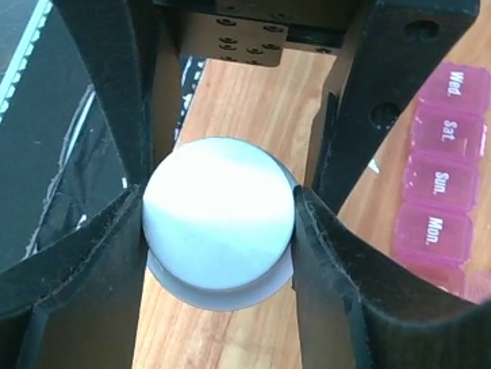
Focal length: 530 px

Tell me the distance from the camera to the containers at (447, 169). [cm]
29 centimetres
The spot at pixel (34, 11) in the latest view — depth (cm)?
35 centimetres
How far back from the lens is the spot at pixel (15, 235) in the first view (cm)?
33 centimetres
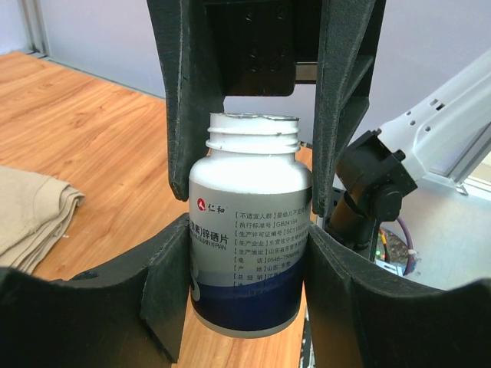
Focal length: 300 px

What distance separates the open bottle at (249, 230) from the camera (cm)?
10 centimetres
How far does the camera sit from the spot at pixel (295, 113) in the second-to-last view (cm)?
33 centimetres
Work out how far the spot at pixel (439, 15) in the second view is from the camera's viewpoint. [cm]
51 centimetres
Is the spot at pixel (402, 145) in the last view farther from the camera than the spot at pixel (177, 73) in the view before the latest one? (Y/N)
Y
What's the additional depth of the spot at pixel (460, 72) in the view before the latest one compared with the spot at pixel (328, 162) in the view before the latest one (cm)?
14 centimetres
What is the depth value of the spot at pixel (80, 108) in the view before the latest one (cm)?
34 centimetres
